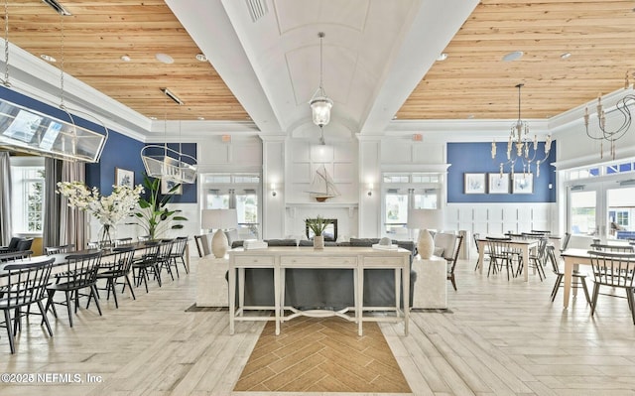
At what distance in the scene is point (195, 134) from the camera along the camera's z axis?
332 inches

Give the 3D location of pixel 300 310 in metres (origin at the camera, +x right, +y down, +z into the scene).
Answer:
(-0.23, 1.50, 4.09)

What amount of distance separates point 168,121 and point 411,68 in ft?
21.3

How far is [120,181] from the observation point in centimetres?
727

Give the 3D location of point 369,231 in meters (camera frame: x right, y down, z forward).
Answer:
(1.38, 0.89, 8.09)

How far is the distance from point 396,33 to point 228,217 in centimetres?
310

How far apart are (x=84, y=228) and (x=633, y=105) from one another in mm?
11257

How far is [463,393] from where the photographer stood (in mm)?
2336

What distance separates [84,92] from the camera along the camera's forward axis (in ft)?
18.4

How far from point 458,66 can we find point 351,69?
5.62 feet

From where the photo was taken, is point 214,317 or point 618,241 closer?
point 214,317

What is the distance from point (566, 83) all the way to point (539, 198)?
400 centimetres

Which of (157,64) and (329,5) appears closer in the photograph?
(329,5)

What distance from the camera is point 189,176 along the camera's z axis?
6543 millimetres

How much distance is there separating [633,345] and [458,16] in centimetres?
379

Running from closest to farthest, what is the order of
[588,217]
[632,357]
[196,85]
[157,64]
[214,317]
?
[632,357]
[214,317]
[157,64]
[196,85]
[588,217]

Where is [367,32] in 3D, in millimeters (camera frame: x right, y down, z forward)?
(656, -2169, 4004)

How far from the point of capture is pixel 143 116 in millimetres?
7551

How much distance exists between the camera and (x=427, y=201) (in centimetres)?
868

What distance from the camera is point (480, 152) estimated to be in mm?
8617

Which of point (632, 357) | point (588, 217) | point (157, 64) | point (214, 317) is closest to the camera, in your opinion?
point (632, 357)

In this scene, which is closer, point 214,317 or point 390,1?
point 390,1

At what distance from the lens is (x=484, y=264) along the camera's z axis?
7633 mm
